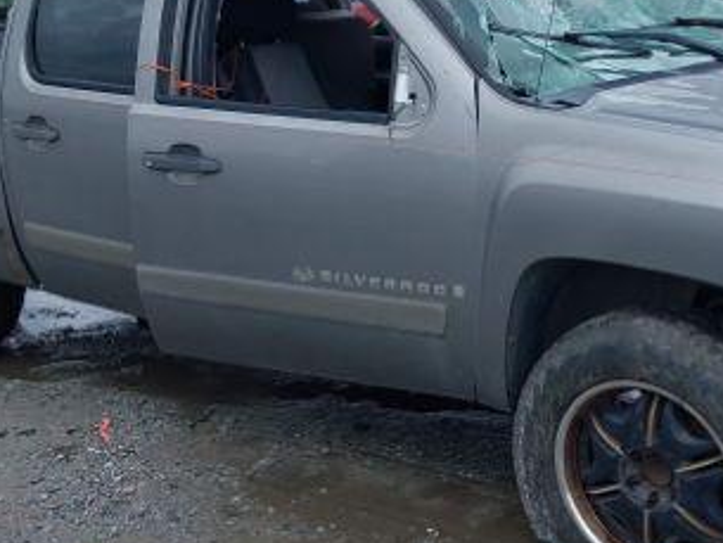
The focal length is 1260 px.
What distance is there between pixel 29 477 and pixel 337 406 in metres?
1.16

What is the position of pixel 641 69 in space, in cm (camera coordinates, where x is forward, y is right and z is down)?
(385, 87, -63)

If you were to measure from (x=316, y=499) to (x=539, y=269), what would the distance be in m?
1.22

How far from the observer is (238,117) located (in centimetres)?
398

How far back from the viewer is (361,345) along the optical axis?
3.84m

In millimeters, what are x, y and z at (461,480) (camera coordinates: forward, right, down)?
(4207, 334, 698)

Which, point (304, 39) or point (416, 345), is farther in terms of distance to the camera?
point (304, 39)

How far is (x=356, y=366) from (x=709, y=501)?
1.19 meters

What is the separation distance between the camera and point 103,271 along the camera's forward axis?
4.57m

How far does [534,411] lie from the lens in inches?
135

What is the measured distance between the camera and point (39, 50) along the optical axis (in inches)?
187

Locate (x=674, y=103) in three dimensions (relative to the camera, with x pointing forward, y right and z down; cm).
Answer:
(338, 85, -46)

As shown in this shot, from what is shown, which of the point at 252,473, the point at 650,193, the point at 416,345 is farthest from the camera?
the point at 252,473

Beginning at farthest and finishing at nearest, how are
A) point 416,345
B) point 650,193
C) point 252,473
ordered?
point 252,473, point 416,345, point 650,193

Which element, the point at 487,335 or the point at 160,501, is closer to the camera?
the point at 487,335

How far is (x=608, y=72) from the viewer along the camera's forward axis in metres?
3.77

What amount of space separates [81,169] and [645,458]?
2.27 m

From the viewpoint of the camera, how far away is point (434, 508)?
401 cm

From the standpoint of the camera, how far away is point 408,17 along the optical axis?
3.66m

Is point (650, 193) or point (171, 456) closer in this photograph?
point (650, 193)

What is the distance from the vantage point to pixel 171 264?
13.8ft

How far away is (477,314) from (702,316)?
0.64m

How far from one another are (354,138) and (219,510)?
50.9 inches
